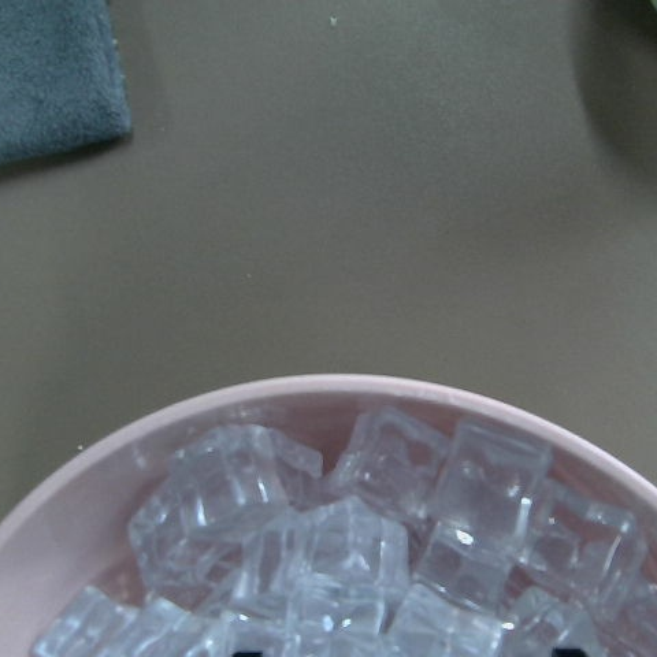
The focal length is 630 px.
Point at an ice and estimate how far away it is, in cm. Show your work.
Location: (494, 471)
Edges: (442, 471), (530, 502)
Apparent size = √((530 - 442)² + (502 - 471)²) = 93 px
Physical size ≈ 2.2 cm
Depth = focal length × physical size / apparent size = 630 × 2.2 / 93 = 14.9 cm
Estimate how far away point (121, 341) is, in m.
0.237
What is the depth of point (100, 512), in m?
0.160
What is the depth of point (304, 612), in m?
0.158
